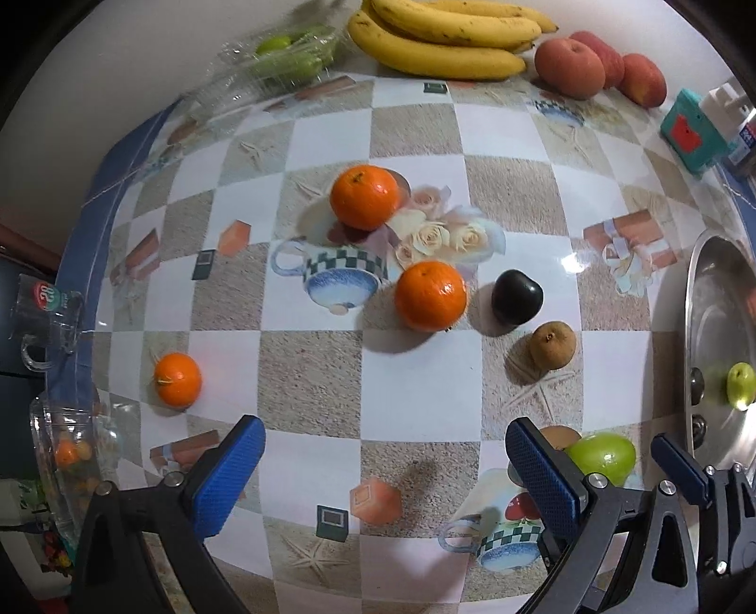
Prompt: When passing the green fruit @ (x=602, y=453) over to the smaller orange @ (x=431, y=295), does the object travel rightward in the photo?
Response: no

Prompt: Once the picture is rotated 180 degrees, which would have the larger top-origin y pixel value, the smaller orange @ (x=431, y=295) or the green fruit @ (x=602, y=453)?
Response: the smaller orange

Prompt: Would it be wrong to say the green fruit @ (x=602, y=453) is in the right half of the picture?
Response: no

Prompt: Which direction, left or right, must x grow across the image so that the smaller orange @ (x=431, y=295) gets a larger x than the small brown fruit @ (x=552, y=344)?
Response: left

